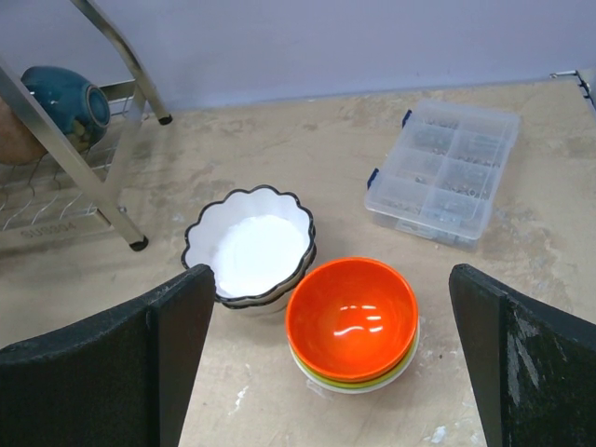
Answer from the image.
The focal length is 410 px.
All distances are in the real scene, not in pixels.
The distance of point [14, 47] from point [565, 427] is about 34.7 inches.
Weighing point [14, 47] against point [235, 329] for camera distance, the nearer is point [235, 329].
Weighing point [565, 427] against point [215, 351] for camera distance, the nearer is point [565, 427].
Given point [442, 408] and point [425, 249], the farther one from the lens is point [425, 249].
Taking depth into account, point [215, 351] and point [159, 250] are 6.7 inches apart.
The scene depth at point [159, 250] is 21.1 inches.
